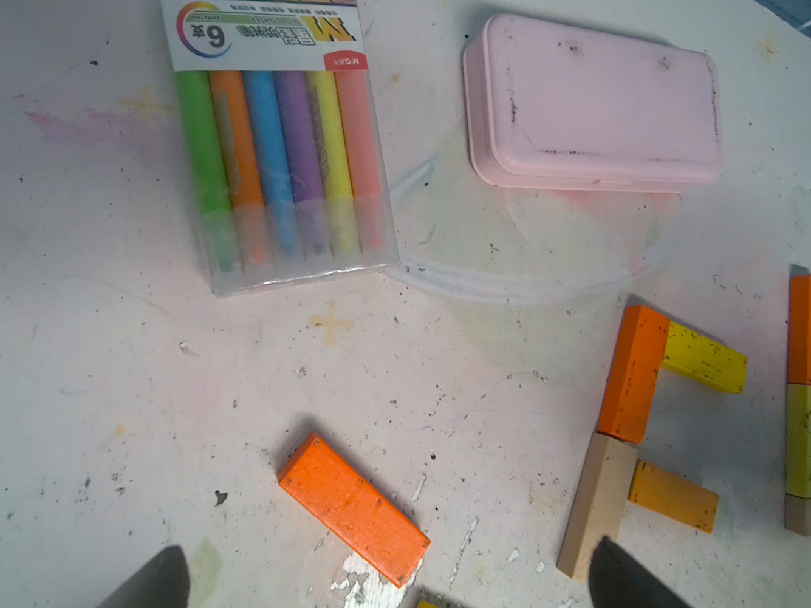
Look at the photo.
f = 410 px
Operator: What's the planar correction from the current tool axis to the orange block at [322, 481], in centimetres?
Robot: Left 3.4 cm, then down 7.6 cm
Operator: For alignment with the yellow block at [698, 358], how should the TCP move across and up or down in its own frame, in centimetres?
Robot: Right 23.1 cm, then down 7.4 cm
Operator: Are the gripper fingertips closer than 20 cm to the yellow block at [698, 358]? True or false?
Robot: False
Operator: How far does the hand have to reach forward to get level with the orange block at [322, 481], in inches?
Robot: 3.5 in
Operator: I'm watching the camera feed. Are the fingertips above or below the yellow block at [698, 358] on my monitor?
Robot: Below
